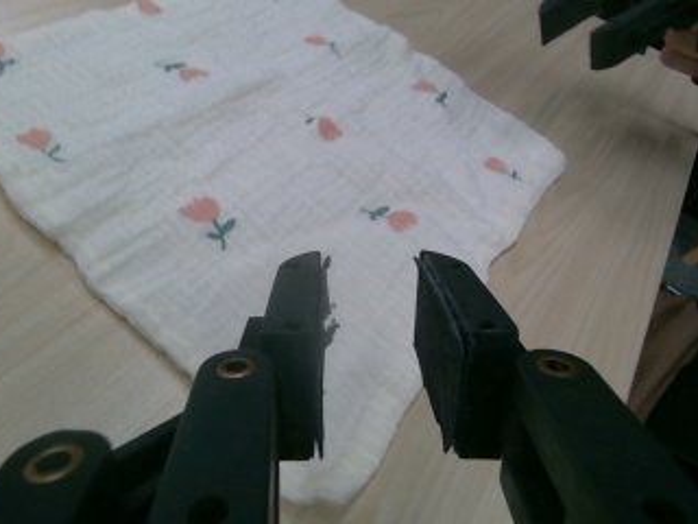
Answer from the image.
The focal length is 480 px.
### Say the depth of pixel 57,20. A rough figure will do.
Estimated at 26 centimetres.

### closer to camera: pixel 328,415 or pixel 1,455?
Pixel 1,455, I think.

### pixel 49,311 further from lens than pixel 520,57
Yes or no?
no

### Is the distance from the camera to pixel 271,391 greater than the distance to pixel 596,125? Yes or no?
no

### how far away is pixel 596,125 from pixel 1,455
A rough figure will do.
Looks like 41 centimetres.

